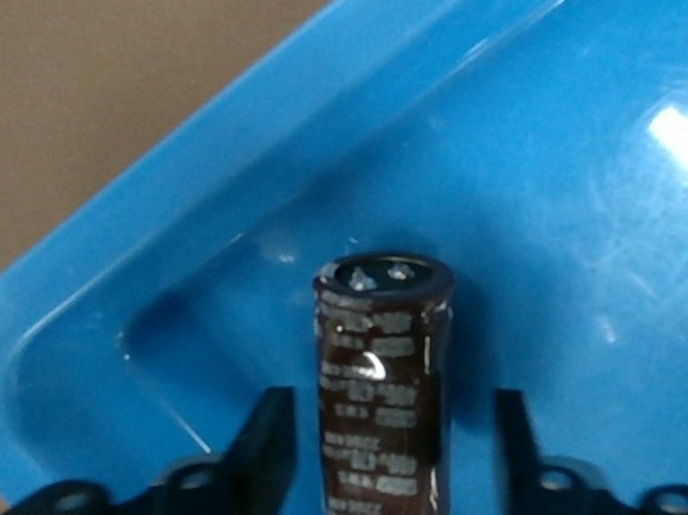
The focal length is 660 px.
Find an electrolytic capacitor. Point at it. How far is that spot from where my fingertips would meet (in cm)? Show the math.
Where the fingertips would meet: pixel (392, 446), depth ≈ 16.4 cm
Electrolytic capacitor: pixel (381, 422), depth ≈ 13.3 cm
Forward = object depth - fingertip depth = 13.3 - 16.4 = -3.1 cm
Right of the fingertips ≈ 0.0 cm
Down from the fingertips ≈ -1.7 cm
Total distance = √(forward² + right² + down²) = √((-3.1)² + 0.0² + (-1.7)²) = 3.5 cm
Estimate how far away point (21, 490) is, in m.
0.14
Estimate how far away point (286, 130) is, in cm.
11.7
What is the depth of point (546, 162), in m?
0.14
